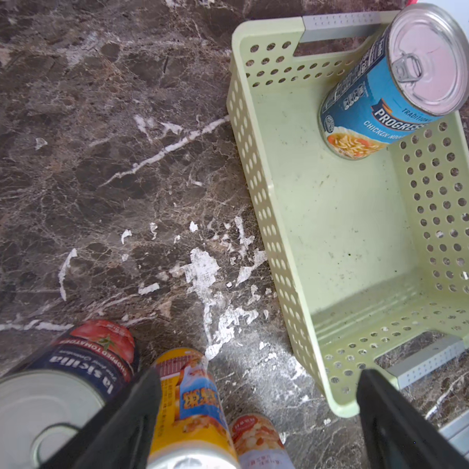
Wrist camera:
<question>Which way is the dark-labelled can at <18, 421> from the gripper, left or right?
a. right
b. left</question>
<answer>b. left</answer>
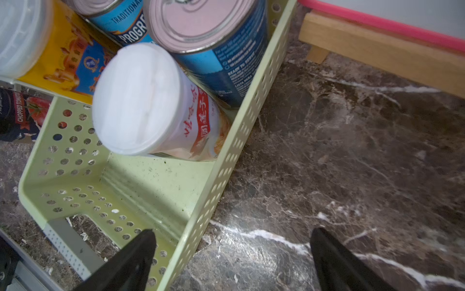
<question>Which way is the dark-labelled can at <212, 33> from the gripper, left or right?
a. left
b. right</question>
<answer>a. left</answer>
